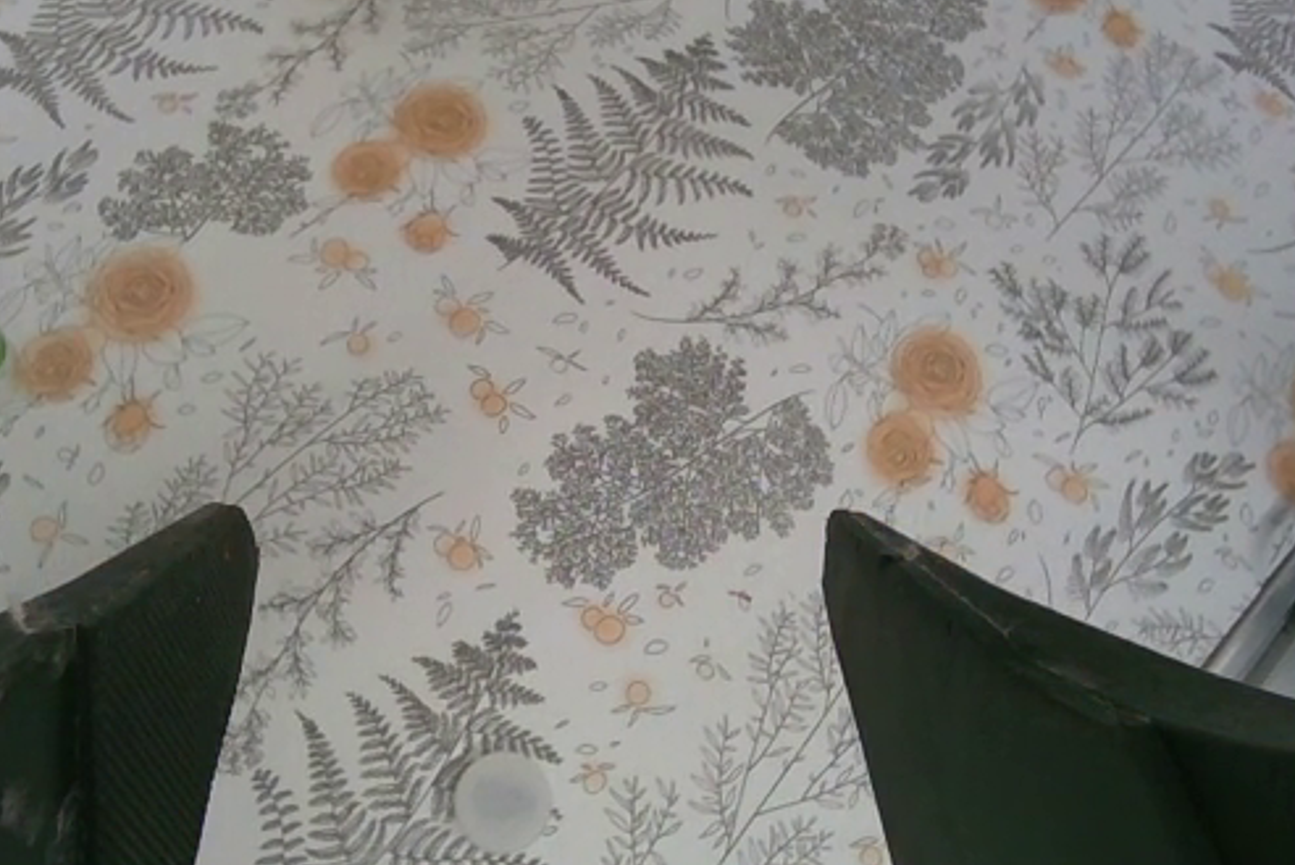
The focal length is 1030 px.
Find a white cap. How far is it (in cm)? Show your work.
Pixel: (497, 797)
Endpoints: (503, 753), (503, 855)
Size in the image = 855 - 753 = 102 px
Real size ~ 3.3 cm
Depth = focal length * real size / size in the image = 1030 * 3.3 / 102 = 33.3 cm
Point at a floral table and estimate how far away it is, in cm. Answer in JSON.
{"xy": [747, 159], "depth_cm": 46.1}
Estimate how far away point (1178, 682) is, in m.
0.084
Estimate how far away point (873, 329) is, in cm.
43.4
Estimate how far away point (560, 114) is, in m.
0.460
